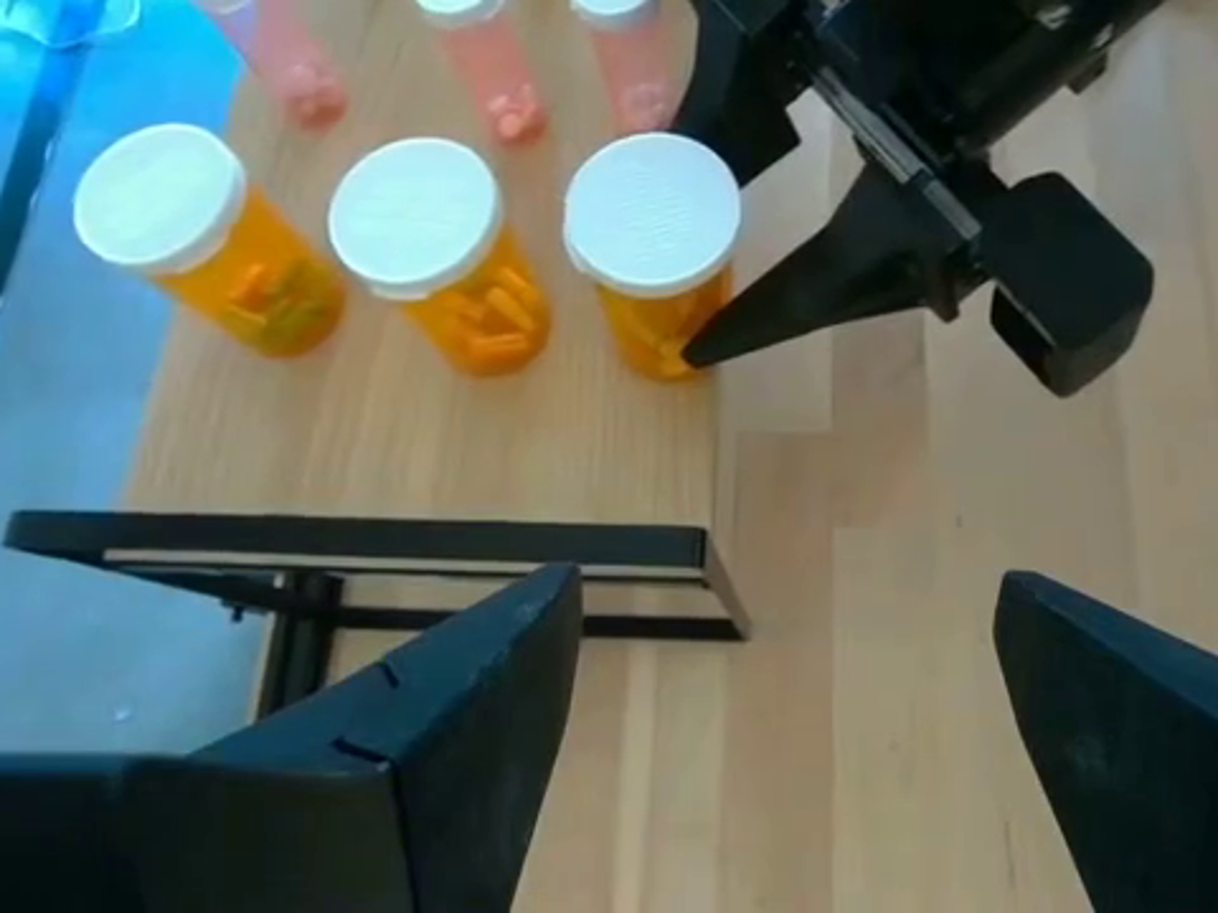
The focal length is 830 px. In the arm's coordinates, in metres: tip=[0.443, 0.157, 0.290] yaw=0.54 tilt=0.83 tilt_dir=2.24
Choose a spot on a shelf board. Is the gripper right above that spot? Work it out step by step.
Shelf board: pixel (232, 417)
Spot straight below the gripper: (836, 800)
Offset right in the image ≈ -0.195 m
Offset up in the image ≈ 0.110 m
Image right, in the arm's axes = (cos(yaw), sin(yaw)) = (cos(0.54), sin(0.54)) = (0.858, 0.514)
Image up, in the arm's axes = (-sin(yaw), cos(yaw)) = (-0.514, 0.858)
Move = offset right × image right + offset up × image up = -0.195 × (0.858, 0.514) + 0.110 × (-0.514, 0.858) = (-0.224, -0.006) m
New position = tip + move = (0.443, 0.157) + (-0.224, -0.006) = (0.219, 0.151) m
Length of the move = √((-0.224)² + (-0.006)²) = 0.224 m
Lined up (within 0.02 m)? 0.224 ≥ 0.02, so no
